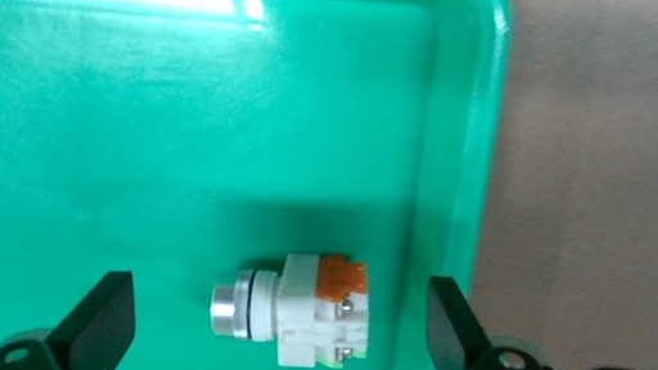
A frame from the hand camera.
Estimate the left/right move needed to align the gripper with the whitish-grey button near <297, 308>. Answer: 5 mm right
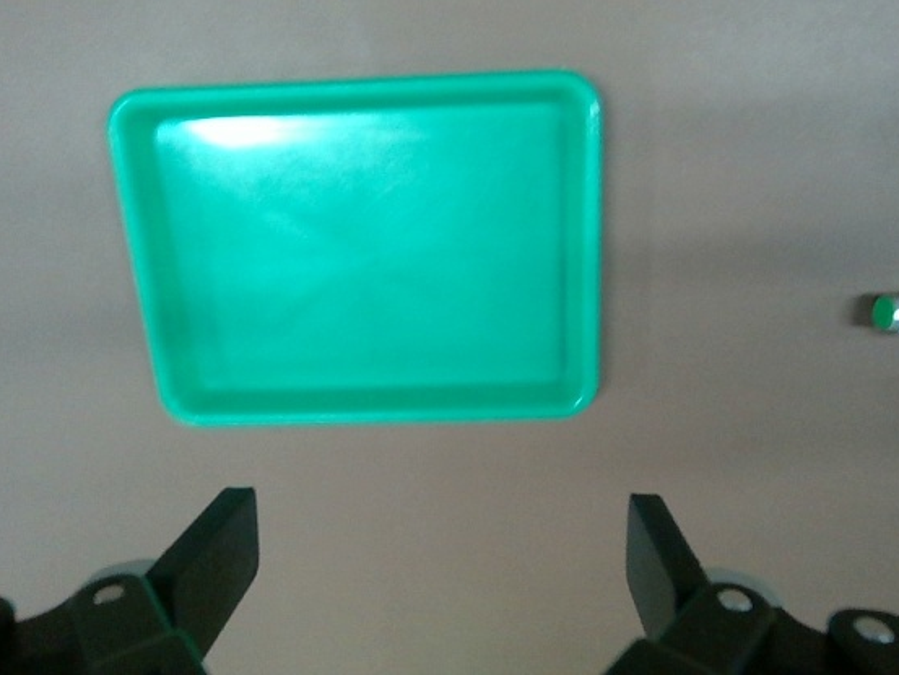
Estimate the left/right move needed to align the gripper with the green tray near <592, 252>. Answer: 87 mm right
